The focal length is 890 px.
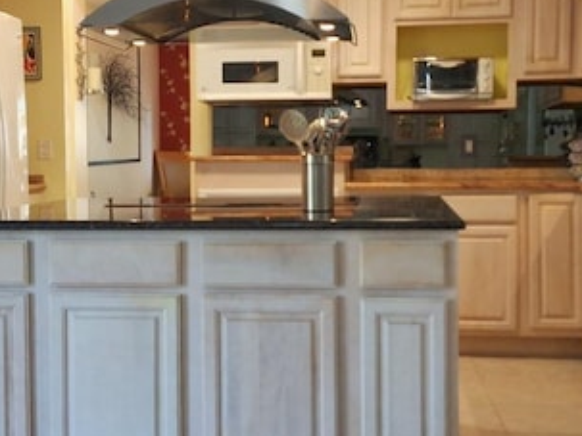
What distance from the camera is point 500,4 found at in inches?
181

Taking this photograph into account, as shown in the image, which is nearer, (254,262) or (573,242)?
(254,262)

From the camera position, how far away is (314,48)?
4.73m

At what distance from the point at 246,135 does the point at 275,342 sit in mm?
2750

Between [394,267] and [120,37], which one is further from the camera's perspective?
[120,37]

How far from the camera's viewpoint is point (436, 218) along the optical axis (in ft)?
7.86

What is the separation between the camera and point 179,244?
2428mm

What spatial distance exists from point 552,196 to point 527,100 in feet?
2.39

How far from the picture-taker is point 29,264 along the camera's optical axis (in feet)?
8.15

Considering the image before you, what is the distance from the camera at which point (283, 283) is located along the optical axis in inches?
95.1

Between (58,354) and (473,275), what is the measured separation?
8.26ft

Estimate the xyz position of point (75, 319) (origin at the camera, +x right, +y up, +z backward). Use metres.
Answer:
(-0.60, -0.29, -2.47)

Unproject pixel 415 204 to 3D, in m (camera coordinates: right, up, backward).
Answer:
(0.40, 0.04, -2.84)

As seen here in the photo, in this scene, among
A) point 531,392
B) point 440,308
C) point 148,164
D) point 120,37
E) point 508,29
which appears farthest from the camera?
point 148,164

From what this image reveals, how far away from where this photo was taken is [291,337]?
7.95ft

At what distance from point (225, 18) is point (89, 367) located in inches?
54.4

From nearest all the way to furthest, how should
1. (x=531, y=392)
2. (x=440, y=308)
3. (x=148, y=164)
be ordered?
(x=440, y=308)
(x=531, y=392)
(x=148, y=164)

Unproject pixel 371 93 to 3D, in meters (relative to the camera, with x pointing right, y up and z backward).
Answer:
(0.45, 0.70, -4.96)

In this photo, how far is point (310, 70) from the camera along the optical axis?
475 cm

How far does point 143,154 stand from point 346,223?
21.1 feet

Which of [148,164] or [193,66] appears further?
[148,164]

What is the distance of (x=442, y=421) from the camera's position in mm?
2390

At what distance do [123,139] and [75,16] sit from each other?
2.71m
